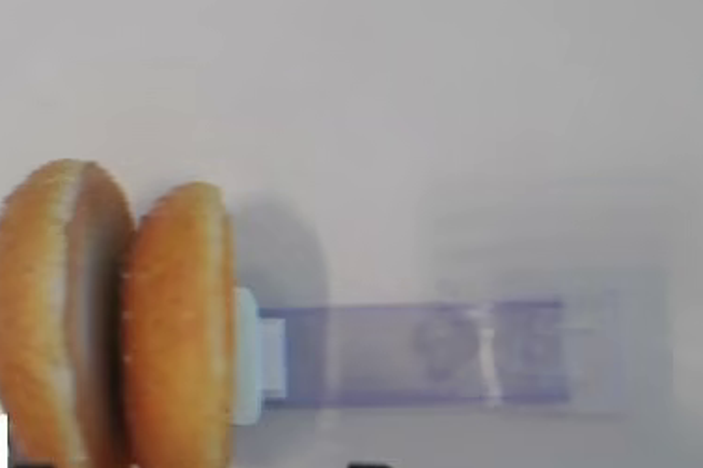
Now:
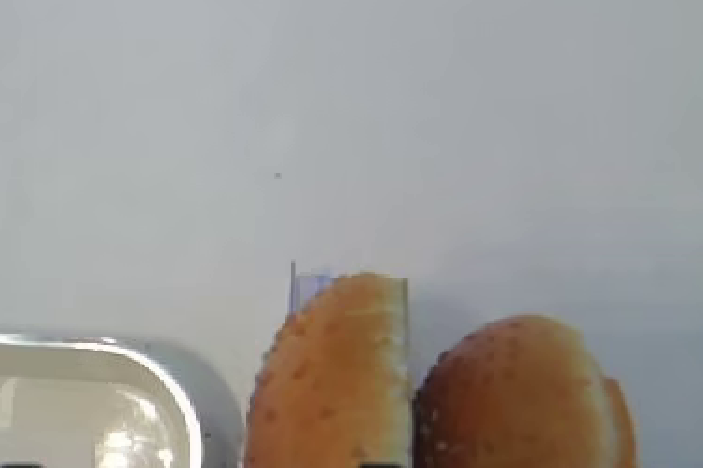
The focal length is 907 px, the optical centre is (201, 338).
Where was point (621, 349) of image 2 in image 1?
[320, 216]
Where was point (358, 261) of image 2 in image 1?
[123, 166]
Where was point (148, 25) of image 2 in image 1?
out of view
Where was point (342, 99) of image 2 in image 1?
[100, 37]
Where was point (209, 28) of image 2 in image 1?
out of view
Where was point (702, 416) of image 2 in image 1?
[380, 261]
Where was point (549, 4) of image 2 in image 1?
out of view
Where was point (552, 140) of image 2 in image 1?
[261, 58]
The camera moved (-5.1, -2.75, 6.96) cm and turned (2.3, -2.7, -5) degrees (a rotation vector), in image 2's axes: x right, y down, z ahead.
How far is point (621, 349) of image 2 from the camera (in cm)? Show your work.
Match in image 1: (320, 216)
Lens distortion: small
Corrected for the turn = (320, 216) rotated by (-2.3, 2.7, 5) degrees = (372, 265)
Parallax in x = 372 - 621 = -249 px
Pixels from centre = 372 - 201 = 171 px
Depth = (focal length * move right - pixels from centre * move ahead) / parallax = (907 * (-5.1) - 171 * 6.96) / (-249) = (-4625.7 - 1190.16) / (-249) = -5815.86 / (-249) = 23.4 cm
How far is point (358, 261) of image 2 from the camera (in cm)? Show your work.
Match in image 1: (123, 166)
Lens distortion: small
Corrected for the turn = (123, 166) rotated by (-2.3, 2.7, 5) degrees = (180, 200)
Parallax in x = 180 - 358 = -178 px
Pixels from centre = 180 - 201 = -21 px
Depth = (focal length * move right - pixels from centre * move ahead) / parallax = (907 * (-5.1) - (-21) * 6.96) / (-178) = (-4625.7 - (-146.16)) / (-178) = -4479.54 / (-178) = 25.2 cm
